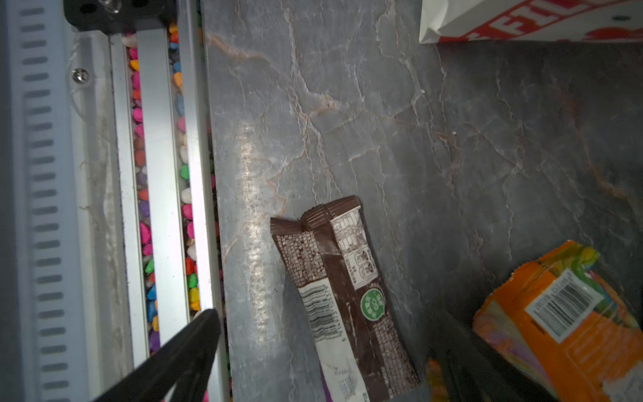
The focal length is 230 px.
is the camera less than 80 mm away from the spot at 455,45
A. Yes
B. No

B

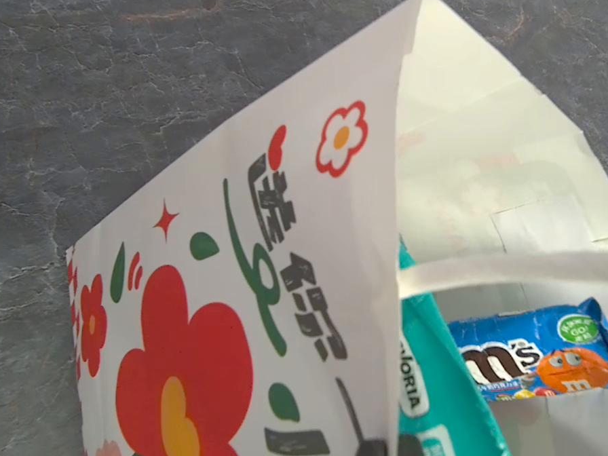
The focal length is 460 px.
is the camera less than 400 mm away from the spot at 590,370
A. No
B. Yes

B

